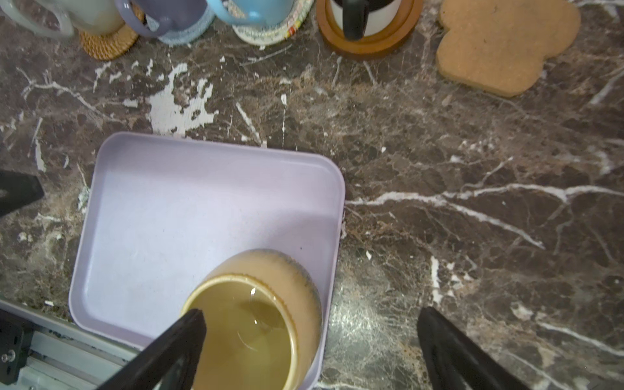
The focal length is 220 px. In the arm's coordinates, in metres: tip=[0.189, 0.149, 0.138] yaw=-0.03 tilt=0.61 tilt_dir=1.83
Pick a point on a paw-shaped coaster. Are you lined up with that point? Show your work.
Paw-shaped coaster: at (499, 41)
Going straight down, the gripper lands at: (332, 266)
Error right in the picture ≈ 0.160 m
Error up in the picture ≈ 0.195 m
Picture right, in the arm's axes = (cos(yaw), sin(yaw)) = (cos(-0.03), sin(-0.03)) = (1.000, -0.030)
Picture up, in the arm's axes = (-sin(yaw), cos(yaw)) = (0.030, 1.000)
Move = error right · picture right + error up · picture up = 0.160 · (1.000, -0.030) + 0.195 · (0.030, 1.000) = (0.166, 0.190) m
New position = tip + move = (0.189, 0.149) + (0.166, 0.190) = (0.355, 0.339) m
Length of the move = √(0.166² + 0.190²) = 0.252 m
Lined up (within 0.02 m)? 0.252 ≥ 0.02, so no
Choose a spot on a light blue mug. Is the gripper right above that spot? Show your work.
Light blue mug: at (265, 12)
Going straight down, the gripper lands at: (332, 266)
Error right in the picture ≈ -0.062 m
Error up in the picture ≈ 0.241 m
Picture right, in the arm's axes = (cos(yaw), sin(yaw)) = (cos(-0.03), sin(-0.03)) = (1.000, -0.030)
Picture up, in the arm's axes = (-sin(yaw), cos(yaw)) = (0.030, 1.000)
Move = error right · picture right + error up · picture up = -0.062 · (1.000, -0.030) + 0.241 · (0.030, 1.000) = (-0.055, 0.243) m
New position = tip + move = (0.189, 0.149) + (-0.055, 0.243) = (0.134, 0.392) m
Length of the move = √((-0.055)² + 0.243²) = 0.249 m
Lined up (within 0.02 m)? 0.249 ≥ 0.02, so no
